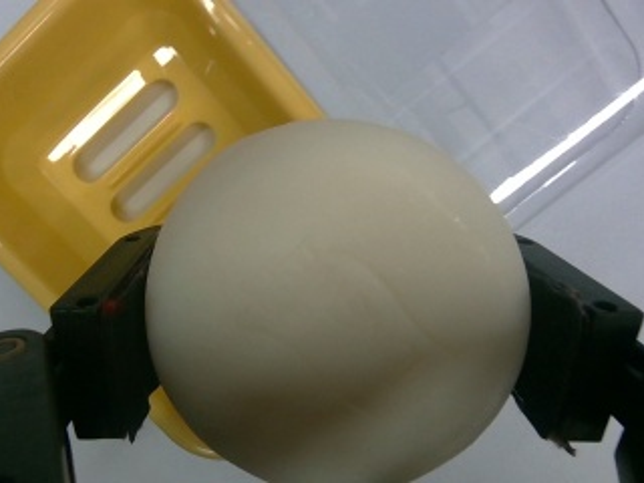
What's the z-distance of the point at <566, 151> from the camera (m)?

0.157 m

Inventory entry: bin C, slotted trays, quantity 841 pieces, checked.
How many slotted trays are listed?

841 pieces

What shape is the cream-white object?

It is round.

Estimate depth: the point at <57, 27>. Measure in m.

0.105 m

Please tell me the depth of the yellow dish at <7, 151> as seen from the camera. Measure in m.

0.122 m

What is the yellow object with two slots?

A soap dish

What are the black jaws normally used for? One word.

Gripping

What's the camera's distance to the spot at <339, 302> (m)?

0.068 m

